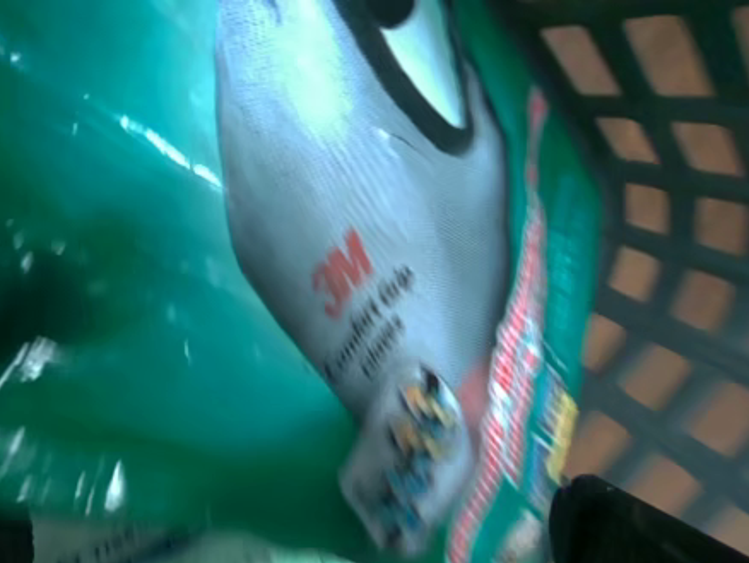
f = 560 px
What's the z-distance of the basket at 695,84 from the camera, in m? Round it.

0.13 metres.

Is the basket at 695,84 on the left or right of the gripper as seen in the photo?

Right.

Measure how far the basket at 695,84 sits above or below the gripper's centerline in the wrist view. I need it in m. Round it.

Up by 0.06 metres.

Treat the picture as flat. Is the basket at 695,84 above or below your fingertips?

Above.

